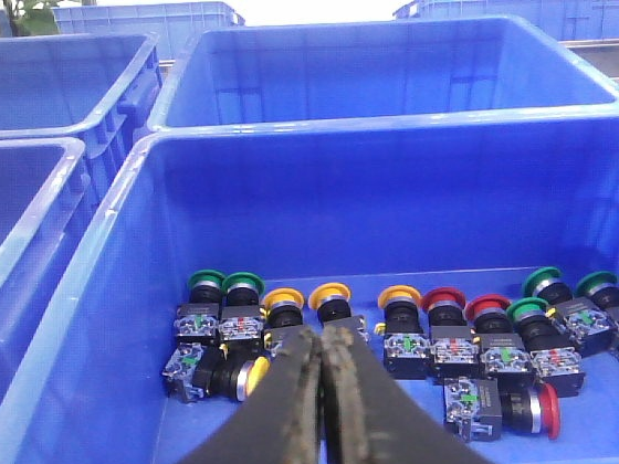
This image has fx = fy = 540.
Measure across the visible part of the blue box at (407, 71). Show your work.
Real size ≈ 42.3 cm
Endpoints: (166, 82), (588, 64)
Size in the image = √((588 − 166)² + (82 − 64)²) = 422 px
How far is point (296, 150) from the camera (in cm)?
44.9
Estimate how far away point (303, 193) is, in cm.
47.3
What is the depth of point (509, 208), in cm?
49.8
